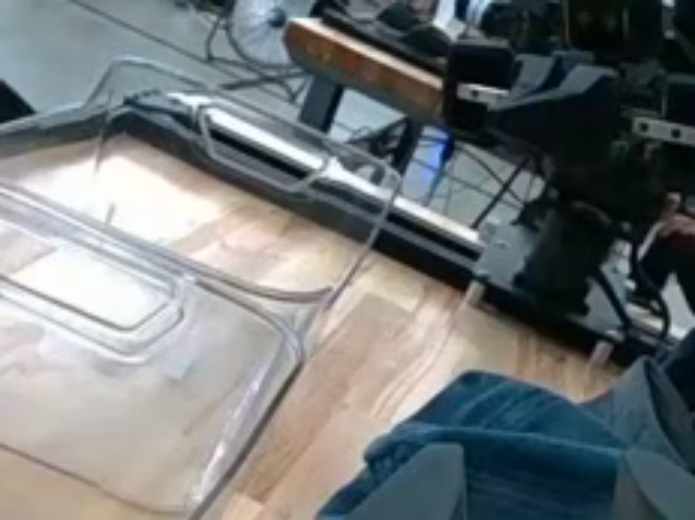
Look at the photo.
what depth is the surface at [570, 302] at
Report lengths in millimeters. Around 766 millimeters.
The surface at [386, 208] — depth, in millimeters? 821 millimeters from the camera.
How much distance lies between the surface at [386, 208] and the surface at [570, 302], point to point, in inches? They're about 6.8 inches apart.
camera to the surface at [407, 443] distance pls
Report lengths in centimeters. The depth is 42.1 centimeters.
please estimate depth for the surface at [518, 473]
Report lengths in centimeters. Around 40.8 centimeters.
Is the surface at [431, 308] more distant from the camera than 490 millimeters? Yes
